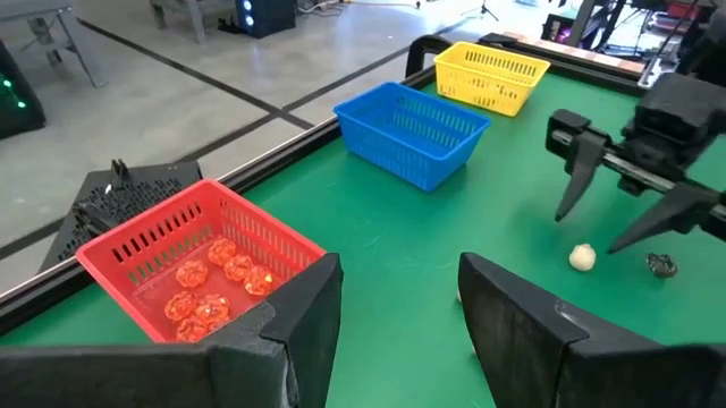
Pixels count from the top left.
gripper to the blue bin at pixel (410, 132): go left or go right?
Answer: From what I can see, right.
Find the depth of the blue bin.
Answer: Its depth is about 50.7 cm.
